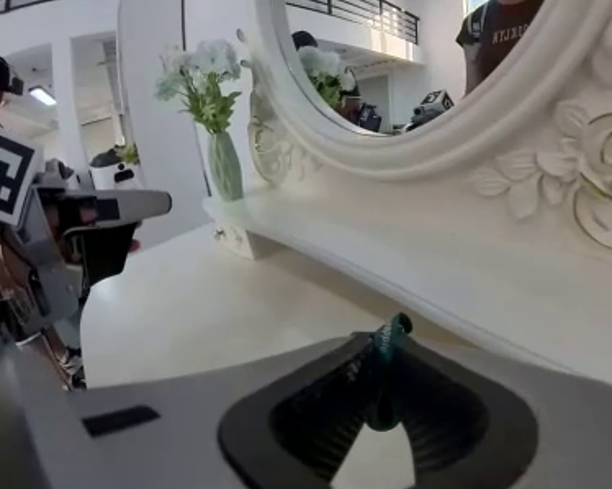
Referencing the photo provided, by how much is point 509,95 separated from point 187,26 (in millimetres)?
1149

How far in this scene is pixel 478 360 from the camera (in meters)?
0.070

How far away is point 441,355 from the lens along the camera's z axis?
7.8 centimetres

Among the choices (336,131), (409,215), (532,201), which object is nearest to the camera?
(532,201)

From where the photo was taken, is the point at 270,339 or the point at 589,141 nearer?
the point at 589,141

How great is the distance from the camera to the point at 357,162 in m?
0.286

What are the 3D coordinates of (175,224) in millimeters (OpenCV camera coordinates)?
(-588, -77, 1118)

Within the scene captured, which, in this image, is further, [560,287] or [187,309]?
[187,309]

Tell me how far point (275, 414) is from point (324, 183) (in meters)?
0.348

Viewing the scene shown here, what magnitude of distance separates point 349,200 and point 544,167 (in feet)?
0.812

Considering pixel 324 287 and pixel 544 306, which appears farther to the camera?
pixel 324 287

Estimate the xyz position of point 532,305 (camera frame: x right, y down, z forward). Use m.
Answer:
(0.145, 0.046, 0.117)

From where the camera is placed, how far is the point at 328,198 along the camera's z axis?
1.247 feet

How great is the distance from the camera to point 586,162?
95mm

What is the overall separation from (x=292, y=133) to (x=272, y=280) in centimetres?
22.6

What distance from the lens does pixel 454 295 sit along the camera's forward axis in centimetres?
14.9

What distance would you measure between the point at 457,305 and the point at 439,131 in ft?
0.505

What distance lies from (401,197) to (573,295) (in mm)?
202

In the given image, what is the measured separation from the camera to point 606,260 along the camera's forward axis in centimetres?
10.6

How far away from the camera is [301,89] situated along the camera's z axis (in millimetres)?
358

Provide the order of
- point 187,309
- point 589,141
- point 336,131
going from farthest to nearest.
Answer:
point 187,309 → point 336,131 → point 589,141

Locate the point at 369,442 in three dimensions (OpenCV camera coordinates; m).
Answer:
(0.037, 0.150, 0.159)

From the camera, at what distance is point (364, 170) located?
0.284 meters
